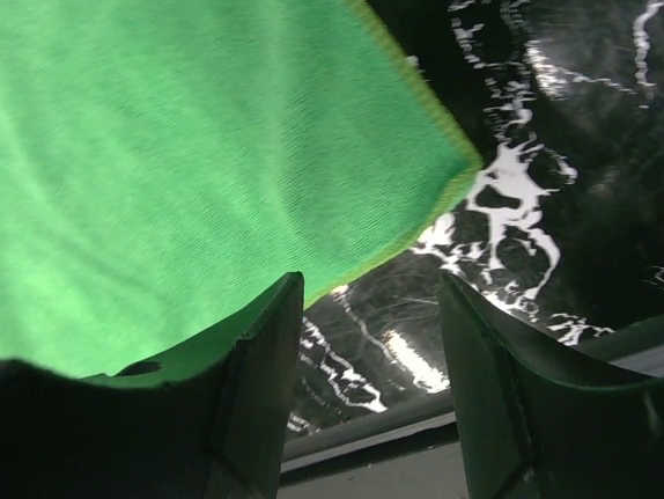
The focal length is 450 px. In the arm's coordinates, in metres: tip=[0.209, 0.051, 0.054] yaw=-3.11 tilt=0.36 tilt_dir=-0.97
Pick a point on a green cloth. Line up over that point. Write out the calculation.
Green cloth: pixel (220, 129)
Spot straight below the gripper: (391, 218)
Error right in the picture ≈ -0.068 m
Error up in the picture ≈ 0.033 m
Picture right, in the arm's axes = (cos(yaw), sin(yaw)) = (cos(-3.11), sin(-3.11)) = (-1.000, -0.032)
Picture up, in the arm's axes = (-sin(yaw), cos(yaw)) = (0.032, -1.000)
Move = error right · picture right + error up · picture up = -0.068 · (-1.000, -0.032) + 0.033 · (0.032, -1.000) = (0.069, -0.031) m
New position = tip + move = (0.209, 0.051) + (0.069, -0.031) = (0.278, 0.020) m
Distance to move = √(0.069² + (-0.031)²) = 0.076 m
Lined up before the move (within 0.02 m)? 0.076 ≥ 0.02, so no
